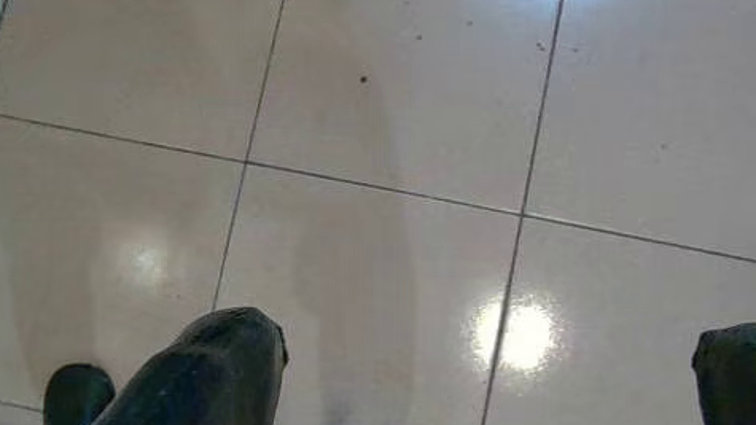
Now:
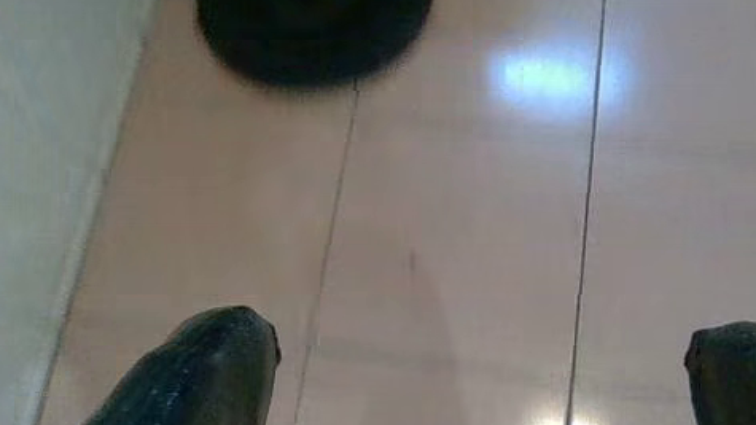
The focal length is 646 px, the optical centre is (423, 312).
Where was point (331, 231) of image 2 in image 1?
[275, 42]
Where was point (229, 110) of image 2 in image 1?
out of view
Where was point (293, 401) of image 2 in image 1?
[228, 224]
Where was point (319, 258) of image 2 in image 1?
[260, 72]
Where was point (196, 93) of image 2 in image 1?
out of view
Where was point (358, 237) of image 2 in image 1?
[305, 52]
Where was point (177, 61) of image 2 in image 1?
out of view
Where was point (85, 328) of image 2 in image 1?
out of view
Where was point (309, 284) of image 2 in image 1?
[249, 99]
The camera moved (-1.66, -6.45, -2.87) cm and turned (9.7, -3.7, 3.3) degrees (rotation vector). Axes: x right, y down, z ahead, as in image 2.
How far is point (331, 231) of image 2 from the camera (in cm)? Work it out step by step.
Same point in image 1: (275, 42)
Lens distortion: small
Without the rotation = (275, 42) rotated by (-9.7, 3.7, -3.3) degrees = (314, 173)
Parallax in y = 173 - 231 = -58 px
Pixels from centre = 173 - 312 = -139 px
Depth = (focal length * move down - pixels from centre * move ahead) / parallax = (646 * (-6.45) - (-139) * (-2.87)) / (-58) = (-4166.7 - 398.93) / (-58) = -4565.63 / (-58) = 78.7 cm
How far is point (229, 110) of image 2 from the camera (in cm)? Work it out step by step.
Same point in image 1: out of view, so can't triangulate
Estimated depth ~ 81.6 cm
